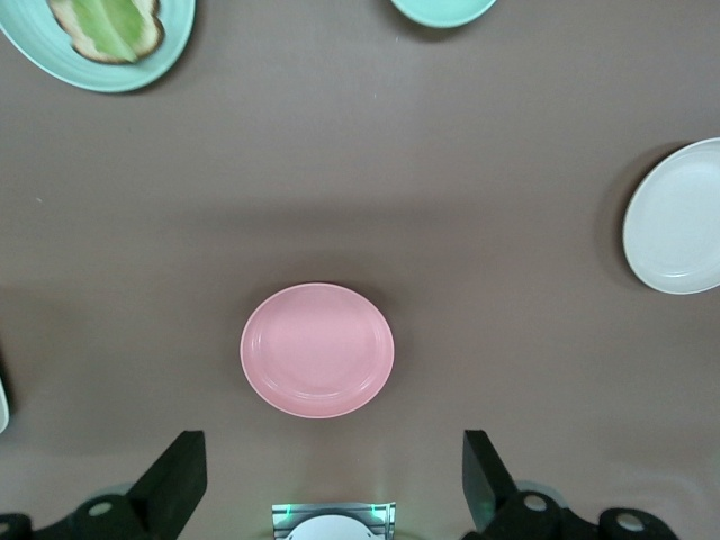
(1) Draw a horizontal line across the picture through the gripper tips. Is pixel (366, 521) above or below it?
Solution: Below
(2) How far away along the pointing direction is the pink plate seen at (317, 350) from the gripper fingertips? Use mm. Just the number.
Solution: 418
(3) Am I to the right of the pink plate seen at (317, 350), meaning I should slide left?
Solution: Yes
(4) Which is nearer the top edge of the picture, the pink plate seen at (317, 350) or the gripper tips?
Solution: The pink plate seen at (317, 350)
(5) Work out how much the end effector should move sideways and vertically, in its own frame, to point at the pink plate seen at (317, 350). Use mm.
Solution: 52 to the left, 76 down
